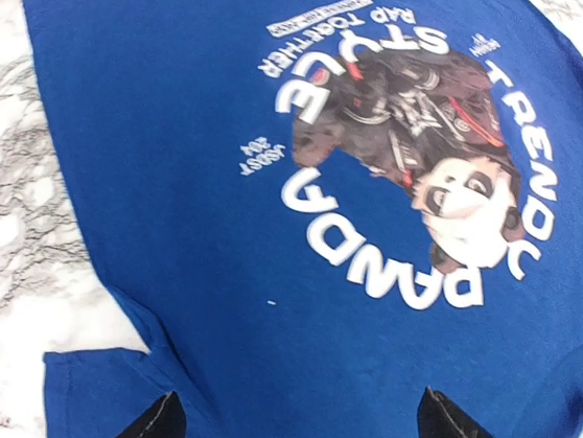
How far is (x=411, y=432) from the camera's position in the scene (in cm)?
17.8

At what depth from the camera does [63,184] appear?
214 millimetres

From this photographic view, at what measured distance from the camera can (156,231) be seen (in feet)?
0.671

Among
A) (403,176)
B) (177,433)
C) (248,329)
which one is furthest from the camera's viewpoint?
(403,176)

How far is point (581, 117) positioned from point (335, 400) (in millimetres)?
317

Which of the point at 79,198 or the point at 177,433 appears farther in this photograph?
the point at 79,198

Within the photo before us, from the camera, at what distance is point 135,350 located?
190 millimetres

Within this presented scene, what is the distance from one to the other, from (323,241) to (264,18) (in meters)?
0.180

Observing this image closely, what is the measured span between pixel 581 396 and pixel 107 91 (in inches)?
16.82

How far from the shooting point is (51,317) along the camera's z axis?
0.631ft

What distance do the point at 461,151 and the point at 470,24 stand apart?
138mm

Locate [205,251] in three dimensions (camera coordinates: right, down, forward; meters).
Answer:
(-0.051, 0.019, 0.202)

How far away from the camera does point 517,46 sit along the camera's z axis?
253 millimetres

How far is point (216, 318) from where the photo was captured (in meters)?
0.193

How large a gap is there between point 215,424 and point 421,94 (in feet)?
0.845

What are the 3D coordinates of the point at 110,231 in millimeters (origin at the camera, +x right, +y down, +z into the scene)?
(-115, 7, 204)

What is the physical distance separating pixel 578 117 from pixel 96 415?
17.54 inches

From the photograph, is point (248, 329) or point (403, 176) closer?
point (248, 329)

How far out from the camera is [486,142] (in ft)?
0.742

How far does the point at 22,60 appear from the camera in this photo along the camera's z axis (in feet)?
0.791

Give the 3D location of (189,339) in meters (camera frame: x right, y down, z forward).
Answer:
(-0.059, 0.068, 0.189)

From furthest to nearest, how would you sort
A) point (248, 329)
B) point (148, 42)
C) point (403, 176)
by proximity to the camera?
point (148, 42) > point (403, 176) > point (248, 329)
